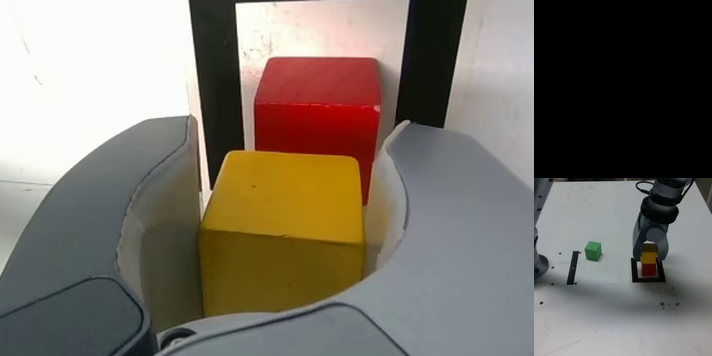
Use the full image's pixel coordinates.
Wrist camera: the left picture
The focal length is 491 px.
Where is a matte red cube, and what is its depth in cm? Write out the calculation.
Pixel: (320, 107)
Edges: (253, 110), (378, 132)
Span in pixels = √((378 − 253)² + (132 − 110)²) = 127 px
Physical span ≈ 4.1 cm
Distance = focal length × physical span / span in pixels = 491 × 4.1 / 127 = 15.9 cm
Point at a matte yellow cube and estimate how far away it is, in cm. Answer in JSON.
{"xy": [285, 233], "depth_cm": 11.5}
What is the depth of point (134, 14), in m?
0.197
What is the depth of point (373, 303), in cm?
6.3
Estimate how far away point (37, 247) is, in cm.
8.4
